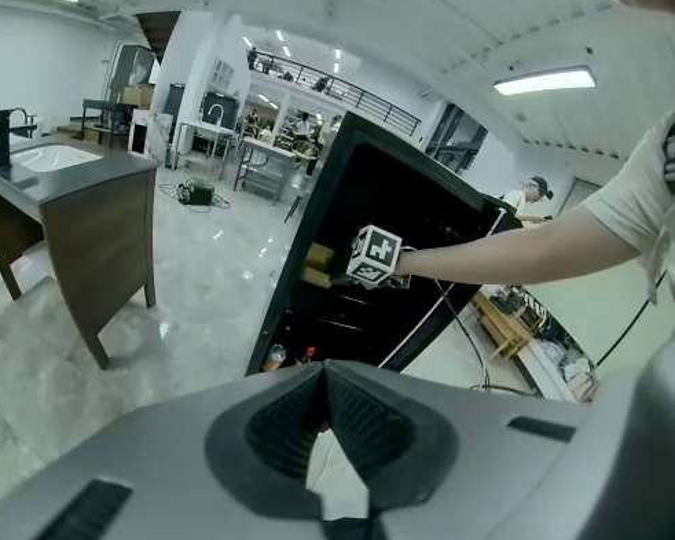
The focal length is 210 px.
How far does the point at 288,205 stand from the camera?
301.5 cm

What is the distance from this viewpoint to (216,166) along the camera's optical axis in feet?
9.88

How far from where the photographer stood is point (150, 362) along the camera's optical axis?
27.16 inches

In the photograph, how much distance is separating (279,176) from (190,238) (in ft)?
6.35

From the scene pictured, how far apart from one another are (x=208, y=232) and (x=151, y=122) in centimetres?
220.7

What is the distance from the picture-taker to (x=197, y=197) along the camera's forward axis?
1886 mm

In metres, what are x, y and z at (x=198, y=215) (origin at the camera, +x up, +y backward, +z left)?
(0.551, -1.802, 1.406)

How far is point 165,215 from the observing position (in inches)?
60.89

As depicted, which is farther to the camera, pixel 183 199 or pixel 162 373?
pixel 183 199

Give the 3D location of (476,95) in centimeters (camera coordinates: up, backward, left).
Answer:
(250.3, -216.9, -209.7)

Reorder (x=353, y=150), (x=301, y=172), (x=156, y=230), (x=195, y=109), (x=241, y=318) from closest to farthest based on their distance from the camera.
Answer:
1. (x=353, y=150)
2. (x=241, y=318)
3. (x=156, y=230)
4. (x=195, y=109)
5. (x=301, y=172)

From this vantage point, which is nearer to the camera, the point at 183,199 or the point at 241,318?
the point at 241,318

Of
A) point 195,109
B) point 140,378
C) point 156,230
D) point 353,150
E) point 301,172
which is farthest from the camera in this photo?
point 301,172

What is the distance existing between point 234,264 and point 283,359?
1076 mm

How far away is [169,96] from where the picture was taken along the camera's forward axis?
202.2 cm

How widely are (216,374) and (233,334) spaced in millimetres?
248

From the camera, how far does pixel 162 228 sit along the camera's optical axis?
1.40 m

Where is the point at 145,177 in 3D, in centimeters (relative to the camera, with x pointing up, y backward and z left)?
(32.5, -52.5, 68.6)

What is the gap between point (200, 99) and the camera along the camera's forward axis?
2.17 metres

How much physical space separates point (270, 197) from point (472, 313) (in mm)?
3514

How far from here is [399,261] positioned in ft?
1.19

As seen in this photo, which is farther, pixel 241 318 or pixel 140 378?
pixel 241 318

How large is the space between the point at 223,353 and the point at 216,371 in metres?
0.10
